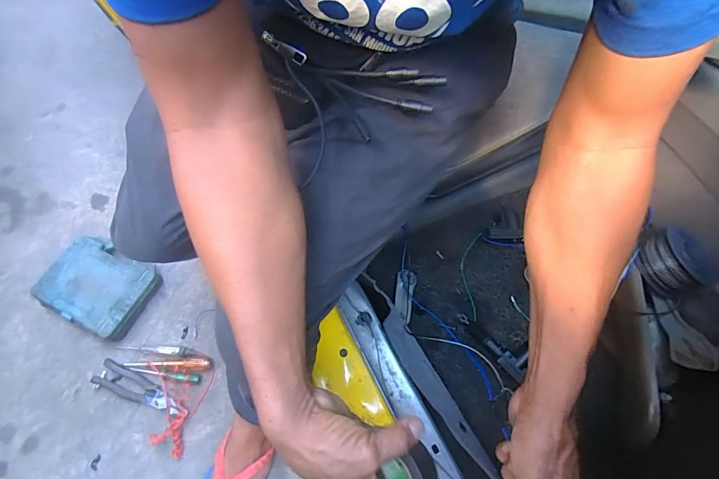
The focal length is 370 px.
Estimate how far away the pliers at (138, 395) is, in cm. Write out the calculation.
Edges: (105, 369), (186, 411)
Physical span across the line of sight ≈ 19.4 cm
Apparent span = √((186 − 105)² + (411 − 369)²) = 91 px
Distance = focal length × physical span / apparent span = 370 × 19.4 / 91 = 78.9 cm
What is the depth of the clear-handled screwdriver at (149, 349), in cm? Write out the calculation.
Edges: (118, 348), (189, 348)
Physical span across the line of sight ≈ 15.6 cm
Apparent span = 189 − 118 = 71 px
Distance = focal length × physical span / apparent span = 370 × 15.6 / 71 = 81.3 cm
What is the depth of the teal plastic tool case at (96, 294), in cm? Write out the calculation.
Edges: (52, 263), (140, 313)
Physical span across the line of sight ≈ 23.9 cm
Apparent span = √((140 − 52)² + (313 − 263)²) = 101 px
Distance = focal length × physical span / apparent span = 370 × 23.9 / 101 = 87.6 cm
